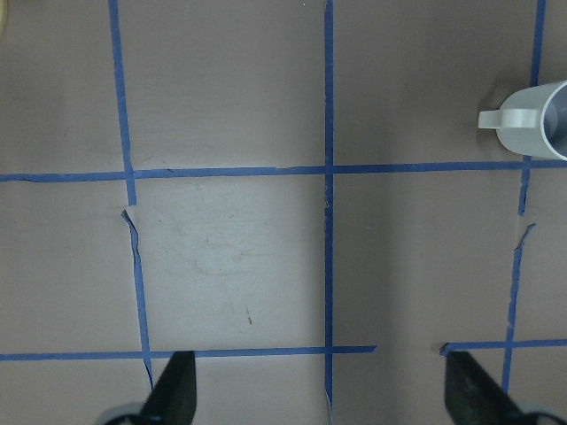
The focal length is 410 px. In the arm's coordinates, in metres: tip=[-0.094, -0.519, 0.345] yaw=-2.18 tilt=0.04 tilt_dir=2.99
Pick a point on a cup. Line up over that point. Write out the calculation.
Cup: pixel (537, 119)
Going straight down, the gripper lands at: (292, 217)
Error right in the picture ≈ 0.237 m
Error up in the picture ≈ 0.107 m
Picture right, in the arm's axes = (cos(yaw), sin(yaw)) = (cos(-2.18), sin(-2.18)) = (-0.572, -0.820)
Picture up, in the arm's axes = (-sin(yaw), cos(yaw)) = (0.820, -0.572)
Move = error right × picture right + error up × picture up = 0.237 × (-0.572, -0.820) + 0.107 × (0.820, -0.572) = (-0.048, -0.256) m
Goal = tip + move = (-0.094, -0.519) + (-0.048, -0.256) = (-0.142, -0.775) m
Length of the move = √((-0.048)² + (-0.256)²) = 0.260 m
Already lined up (within 0.02 m)? 0.260 ≥ 0.02, so no
